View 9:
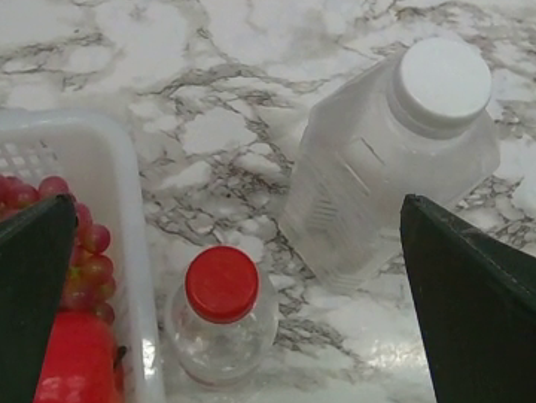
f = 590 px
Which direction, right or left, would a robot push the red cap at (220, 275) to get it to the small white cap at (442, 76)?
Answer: right
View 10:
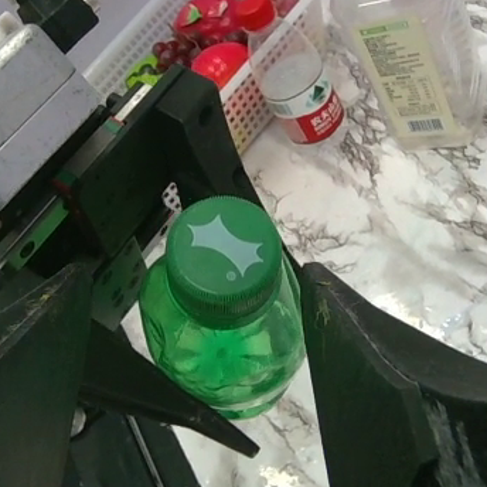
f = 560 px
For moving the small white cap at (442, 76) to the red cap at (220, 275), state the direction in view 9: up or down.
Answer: down
